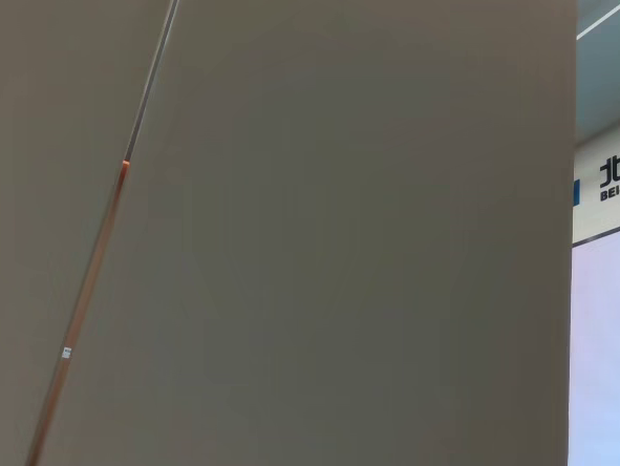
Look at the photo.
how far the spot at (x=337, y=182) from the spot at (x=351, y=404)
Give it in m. 0.172 metres
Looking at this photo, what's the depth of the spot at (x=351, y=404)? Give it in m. 0.466 metres
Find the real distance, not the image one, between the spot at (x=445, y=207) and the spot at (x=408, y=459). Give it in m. 0.208 metres
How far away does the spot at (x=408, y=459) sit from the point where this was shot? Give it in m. 0.474 metres
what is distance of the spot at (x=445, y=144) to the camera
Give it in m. 0.563 metres
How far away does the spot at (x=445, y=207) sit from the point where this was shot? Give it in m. 0.546 metres
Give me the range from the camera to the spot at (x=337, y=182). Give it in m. 0.507 metres
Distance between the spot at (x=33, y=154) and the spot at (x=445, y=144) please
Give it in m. 0.333 metres
